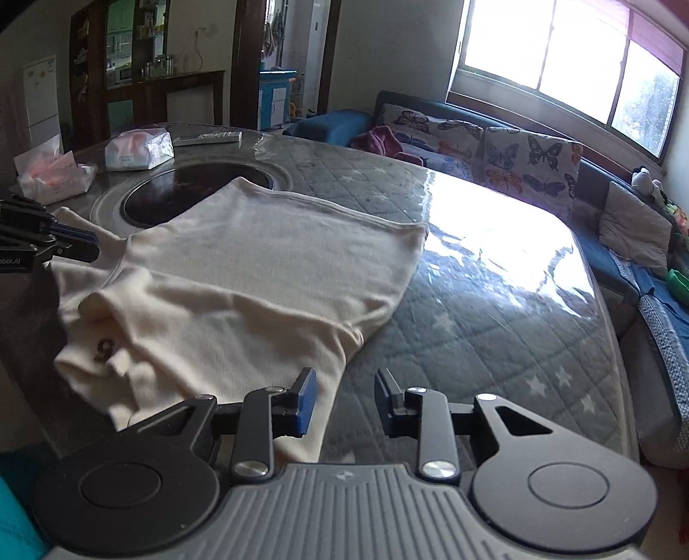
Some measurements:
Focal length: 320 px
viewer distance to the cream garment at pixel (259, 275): 28.1 cm
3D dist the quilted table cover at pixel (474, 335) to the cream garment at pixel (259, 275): 19.9 cm
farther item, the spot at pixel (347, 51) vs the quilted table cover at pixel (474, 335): the spot at pixel (347, 51)
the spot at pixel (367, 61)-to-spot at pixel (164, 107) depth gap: 46.1 cm
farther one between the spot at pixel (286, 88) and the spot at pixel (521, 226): the spot at pixel (286, 88)
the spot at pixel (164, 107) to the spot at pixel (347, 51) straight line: 165.3 cm
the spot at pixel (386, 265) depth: 31.3 cm
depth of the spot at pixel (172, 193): 41.2 cm
